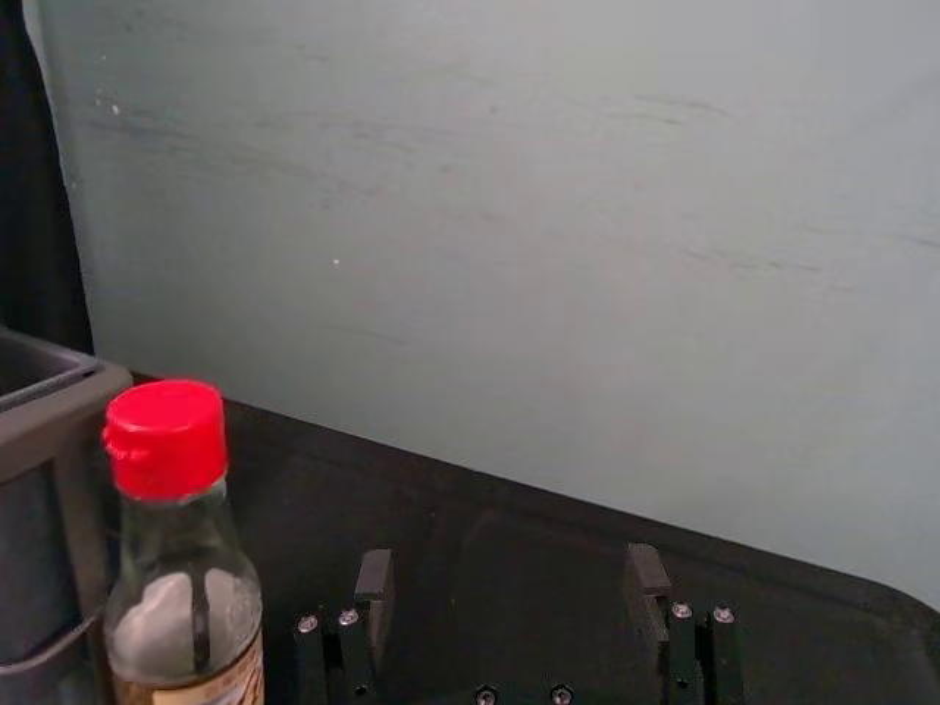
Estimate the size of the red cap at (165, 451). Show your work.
Physical size: about 3.3 cm
Opposite edges: (159, 382), (170, 499)
Apparent size = sqrt((170 - 159)^2 + (499 - 382)^2) = 118 px
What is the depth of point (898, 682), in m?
0.32
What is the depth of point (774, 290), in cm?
62.3
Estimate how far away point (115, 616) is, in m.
0.17
